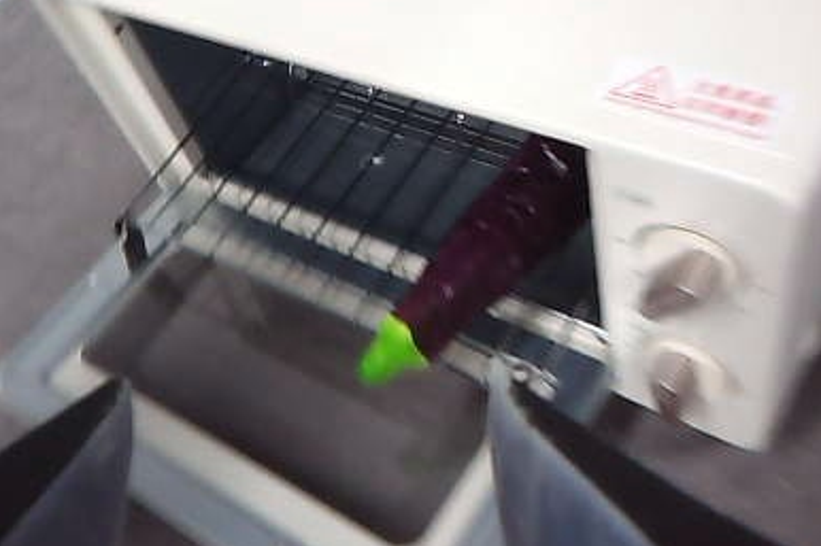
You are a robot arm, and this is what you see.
> Please report the left/right offset of the eggplant from the gripper. Answer in inches.
Right 3 in.
> Would the hand remain short of the eggplant following a 4.5 in forward move along its axis?
Yes.
